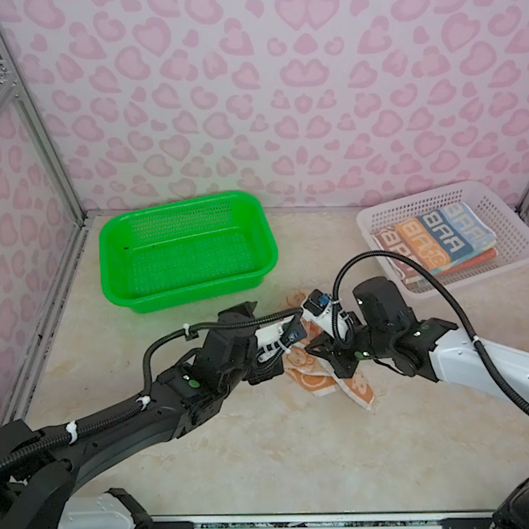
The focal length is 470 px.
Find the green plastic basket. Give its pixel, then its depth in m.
(152, 258), 1.136 m
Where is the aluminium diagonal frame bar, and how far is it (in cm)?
(4, 94), 89.6 cm
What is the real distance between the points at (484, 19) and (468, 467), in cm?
83.6
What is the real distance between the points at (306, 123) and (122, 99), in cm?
41.1
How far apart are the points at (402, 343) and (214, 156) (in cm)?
68.5
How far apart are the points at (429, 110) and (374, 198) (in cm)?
27.2
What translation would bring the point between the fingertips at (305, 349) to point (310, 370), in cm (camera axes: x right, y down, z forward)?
1.4, 5.6, 6.8
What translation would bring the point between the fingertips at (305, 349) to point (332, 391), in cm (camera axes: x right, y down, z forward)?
5.5, 8.8, 3.7
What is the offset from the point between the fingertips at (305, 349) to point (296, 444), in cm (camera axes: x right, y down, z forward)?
-1.7, 17.6, -0.1
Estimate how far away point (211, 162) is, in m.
1.153
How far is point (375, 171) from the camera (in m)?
1.182
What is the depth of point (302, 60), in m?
0.967
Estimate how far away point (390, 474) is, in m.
0.820
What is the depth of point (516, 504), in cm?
63.4
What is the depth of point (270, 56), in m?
0.958
